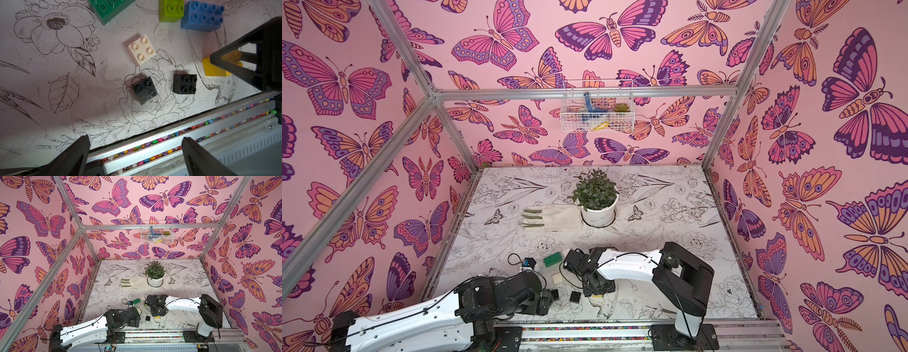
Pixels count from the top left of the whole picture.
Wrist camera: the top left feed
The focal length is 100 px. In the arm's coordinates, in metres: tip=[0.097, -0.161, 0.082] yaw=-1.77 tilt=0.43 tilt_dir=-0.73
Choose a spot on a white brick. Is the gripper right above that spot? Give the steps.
White brick: at (141, 49)
Going straight down, the gripper lands at: (126, 113)
Offset right in the picture ≈ 0.020 m
Offset up in the picture ≈ 0.095 m
Picture right, in the arm's axes = (cos(yaw), sin(yaw)) = (cos(-1.77), sin(-1.77)) = (-0.198, -0.980)
Picture up, in the arm's axes = (-sin(yaw), cos(yaw)) = (0.980, -0.198)
Move = offset right × picture right + offset up × picture up = 0.020 × (-0.198, -0.980) + 0.095 × (0.980, -0.198) = (0.089, -0.038) m
Goal = tip + move = (0.097, -0.161) + (0.089, -0.038) = (0.186, -0.199) m
Distance to move = √(0.089² + (-0.038)²) = 0.097 m
Lined up (within 0.02 m)? 0.097 ≥ 0.02, so no
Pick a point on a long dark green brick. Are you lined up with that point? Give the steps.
Long dark green brick: at (110, 9)
Going straight down, the gripper lands at: (126, 113)
Offset right in the picture ≈ -0.022 m
Offset up in the picture ≈ 0.141 m
Picture right, in the arm's axes = (cos(yaw), sin(yaw)) = (cos(-1.77), sin(-1.77)) = (-0.198, -0.980)
Picture up, in the arm's axes = (-sin(yaw), cos(yaw)) = (0.980, -0.198)
Move = offset right × picture right + offset up × picture up = -0.022 × (-0.198, -0.980) + 0.141 × (0.980, -0.198) = (0.143, -0.006) m
Goal = tip + move = (0.097, -0.161) + (0.143, -0.006) = (0.240, -0.167) m
Distance to move = √(0.143² + (-0.006)²) = 0.143 m
Lined up (within 0.02 m)? 0.143 ≥ 0.02, so no
